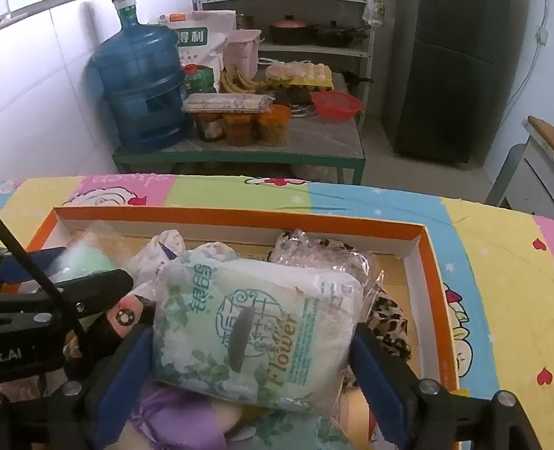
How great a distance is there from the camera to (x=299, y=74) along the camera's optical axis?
1139 millimetres

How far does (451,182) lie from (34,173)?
6.468 ft

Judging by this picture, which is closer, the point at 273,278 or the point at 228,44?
the point at 273,278

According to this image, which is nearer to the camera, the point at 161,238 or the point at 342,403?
the point at 342,403

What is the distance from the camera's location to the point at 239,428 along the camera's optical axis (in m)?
0.102

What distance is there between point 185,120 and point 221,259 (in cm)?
87.3

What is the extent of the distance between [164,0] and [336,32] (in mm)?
967

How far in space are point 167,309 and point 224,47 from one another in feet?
3.922

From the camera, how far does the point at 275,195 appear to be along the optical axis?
25.8cm

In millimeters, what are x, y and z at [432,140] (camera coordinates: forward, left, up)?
(1619, -970, 533)

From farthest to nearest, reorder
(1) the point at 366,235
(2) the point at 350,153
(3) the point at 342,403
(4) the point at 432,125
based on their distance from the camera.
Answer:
(4) the point at 432,125
(2) the point at 350,153
(1) the point at 366,235
(3) the point at 342,403

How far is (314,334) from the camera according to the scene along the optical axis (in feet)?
0.329

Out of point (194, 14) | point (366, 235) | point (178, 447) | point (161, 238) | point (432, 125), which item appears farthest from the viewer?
point (432, 125)

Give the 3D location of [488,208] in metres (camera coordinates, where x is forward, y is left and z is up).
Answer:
(0.252, -0.221, 0.021)

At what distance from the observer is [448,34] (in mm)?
1136

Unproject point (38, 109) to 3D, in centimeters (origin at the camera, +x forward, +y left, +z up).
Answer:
(51.8, 57.6, 30.2)

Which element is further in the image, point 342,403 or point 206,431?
point 342,403

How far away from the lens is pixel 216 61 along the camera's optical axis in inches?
40.91

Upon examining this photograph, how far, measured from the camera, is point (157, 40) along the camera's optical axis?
25.83 inches

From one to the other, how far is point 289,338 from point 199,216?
12.4cm

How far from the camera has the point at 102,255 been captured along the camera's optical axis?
5.91 inches

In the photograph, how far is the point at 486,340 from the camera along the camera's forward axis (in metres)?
0.158

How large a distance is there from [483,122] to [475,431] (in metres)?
2.018
